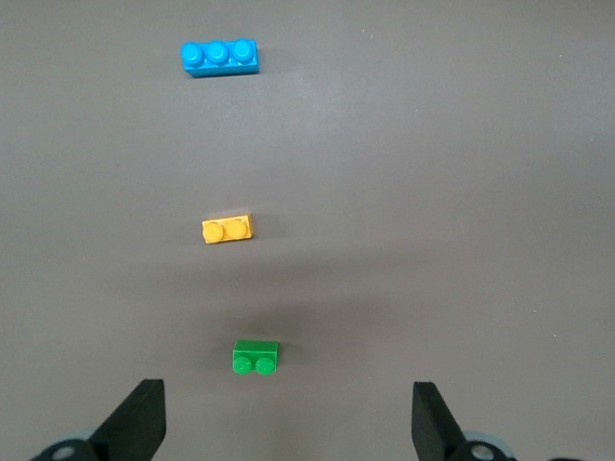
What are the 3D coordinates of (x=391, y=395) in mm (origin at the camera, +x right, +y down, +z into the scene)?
(133, 261, 658)

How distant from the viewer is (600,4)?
0.579 metres

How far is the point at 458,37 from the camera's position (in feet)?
1.902

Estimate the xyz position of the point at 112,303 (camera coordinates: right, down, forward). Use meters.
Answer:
(-0.287, 0.108, 0.621)

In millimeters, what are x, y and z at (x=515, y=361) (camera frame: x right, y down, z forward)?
(332, 210, 656)

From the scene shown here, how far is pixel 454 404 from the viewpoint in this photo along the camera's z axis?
664 millimetres

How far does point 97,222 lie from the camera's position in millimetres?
602

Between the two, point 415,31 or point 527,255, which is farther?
point 527,255

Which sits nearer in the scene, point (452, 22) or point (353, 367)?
point (452, 22)

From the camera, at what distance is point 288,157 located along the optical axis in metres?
0.598

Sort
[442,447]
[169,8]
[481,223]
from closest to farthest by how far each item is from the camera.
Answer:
[442,447]
[169,8]
[481,223]

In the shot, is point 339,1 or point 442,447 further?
point 339,1

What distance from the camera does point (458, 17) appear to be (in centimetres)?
57.6

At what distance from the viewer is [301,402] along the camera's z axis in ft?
2.146

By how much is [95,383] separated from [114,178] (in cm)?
31.3

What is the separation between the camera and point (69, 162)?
0.588 meters

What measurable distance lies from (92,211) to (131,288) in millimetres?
123

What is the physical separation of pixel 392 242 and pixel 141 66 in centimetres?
42.9

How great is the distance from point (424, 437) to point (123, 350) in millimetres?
602

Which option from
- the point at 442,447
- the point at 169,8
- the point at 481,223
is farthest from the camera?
the point at 481,223

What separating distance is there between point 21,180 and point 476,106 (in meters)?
0.651

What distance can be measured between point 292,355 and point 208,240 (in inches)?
8.80

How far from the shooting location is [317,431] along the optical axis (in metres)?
0.663
